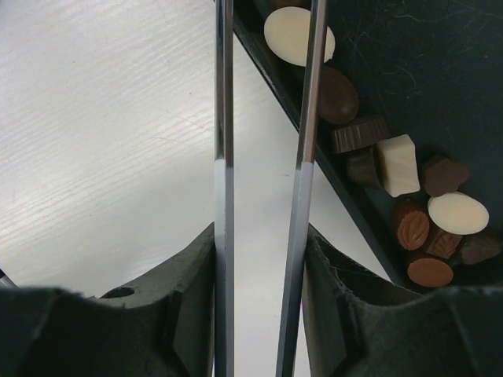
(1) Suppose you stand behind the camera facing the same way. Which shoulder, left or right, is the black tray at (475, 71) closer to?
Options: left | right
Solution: right
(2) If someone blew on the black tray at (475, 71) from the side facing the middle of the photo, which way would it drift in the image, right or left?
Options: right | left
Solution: right
